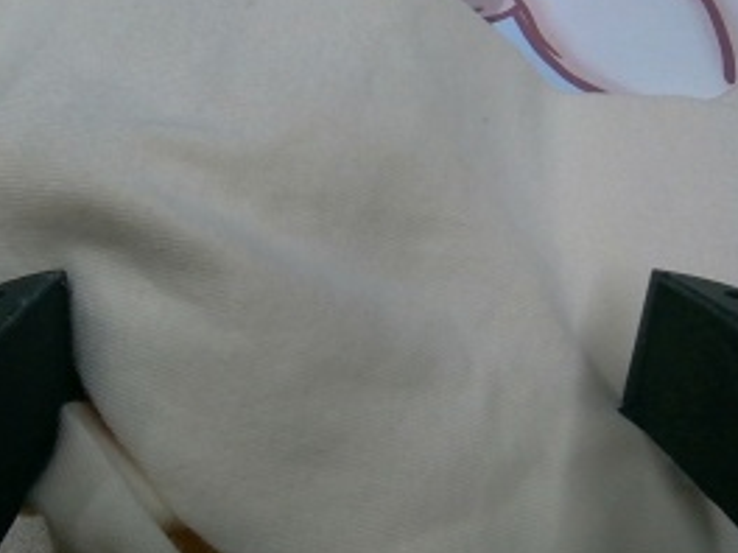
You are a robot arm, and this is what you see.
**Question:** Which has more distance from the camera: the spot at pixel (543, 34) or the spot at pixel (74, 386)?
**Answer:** spot at pixel (543, 34)

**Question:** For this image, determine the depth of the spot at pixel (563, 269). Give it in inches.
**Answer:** 4.1

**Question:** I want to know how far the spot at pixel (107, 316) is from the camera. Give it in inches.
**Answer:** 3.4

